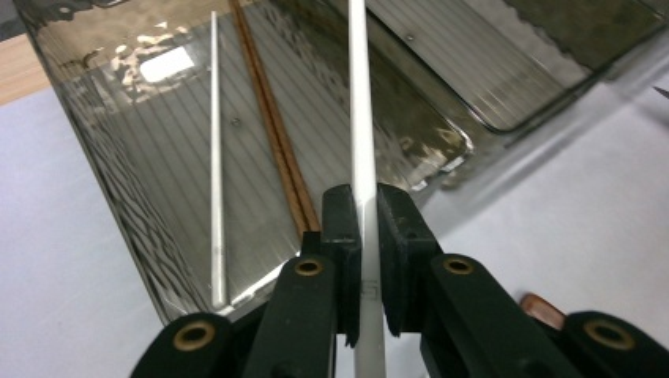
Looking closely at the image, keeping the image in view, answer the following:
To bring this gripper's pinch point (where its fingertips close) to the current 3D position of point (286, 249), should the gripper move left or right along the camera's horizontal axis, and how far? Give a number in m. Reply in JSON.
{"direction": "left", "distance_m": 0.040}

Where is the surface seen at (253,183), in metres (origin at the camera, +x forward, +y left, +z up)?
(0.231, 0.054, 0.003)

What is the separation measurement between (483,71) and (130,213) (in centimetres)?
27.5

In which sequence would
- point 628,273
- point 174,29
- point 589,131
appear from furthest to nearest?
point 174,29
point 589,131
point 628,273

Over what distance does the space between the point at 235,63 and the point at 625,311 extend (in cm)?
32.0

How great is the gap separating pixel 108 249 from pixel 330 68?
0.662 feet

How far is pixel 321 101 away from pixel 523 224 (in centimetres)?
16.8

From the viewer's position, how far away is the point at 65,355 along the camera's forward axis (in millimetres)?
186

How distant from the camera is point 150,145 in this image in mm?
239

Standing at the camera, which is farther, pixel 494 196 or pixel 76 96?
pixel 494 196

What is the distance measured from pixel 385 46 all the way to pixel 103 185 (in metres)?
0.162

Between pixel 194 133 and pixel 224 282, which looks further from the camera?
pixel 194 133

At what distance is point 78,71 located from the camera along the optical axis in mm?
262

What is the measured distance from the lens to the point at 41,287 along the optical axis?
20.0 cm

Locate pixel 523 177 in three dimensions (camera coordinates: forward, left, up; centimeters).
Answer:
(24.5, -13.7, 0.8)

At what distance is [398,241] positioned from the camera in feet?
0.253

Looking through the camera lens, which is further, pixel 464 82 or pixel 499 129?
pixel 464 82

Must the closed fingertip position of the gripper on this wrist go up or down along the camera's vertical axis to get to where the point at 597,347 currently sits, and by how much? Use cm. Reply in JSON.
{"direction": "down", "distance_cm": 1.7}

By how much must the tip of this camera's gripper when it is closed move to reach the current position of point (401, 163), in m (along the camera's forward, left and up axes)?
(0.128, -0.038, 0.025)

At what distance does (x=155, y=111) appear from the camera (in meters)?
0.252

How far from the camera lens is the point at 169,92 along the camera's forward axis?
0.260 m

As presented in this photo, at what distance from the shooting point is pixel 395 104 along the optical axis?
211 millimetres

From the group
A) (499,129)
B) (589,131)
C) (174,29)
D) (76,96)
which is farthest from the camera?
(174,29)

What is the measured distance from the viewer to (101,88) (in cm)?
25.9

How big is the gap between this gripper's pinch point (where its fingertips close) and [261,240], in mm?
119

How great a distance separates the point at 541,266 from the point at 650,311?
0.067 metres

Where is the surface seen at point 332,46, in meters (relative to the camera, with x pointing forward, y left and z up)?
(0.280, 0.001, 0.117)
